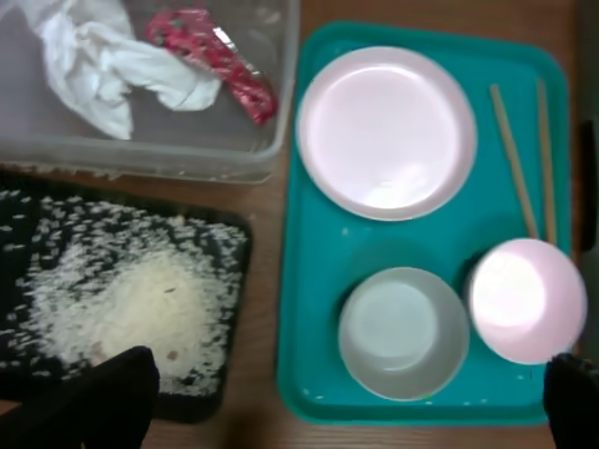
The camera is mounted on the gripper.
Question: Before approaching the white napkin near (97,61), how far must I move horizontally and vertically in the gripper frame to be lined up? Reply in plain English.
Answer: The alignment correction needed for the white napkin near (97,61) in the tool frame is 22.8 cm to the left and 4.6 cm up.

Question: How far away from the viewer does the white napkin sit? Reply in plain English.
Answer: The estimated depth of the white napkin from the camera is 35.8 cm.

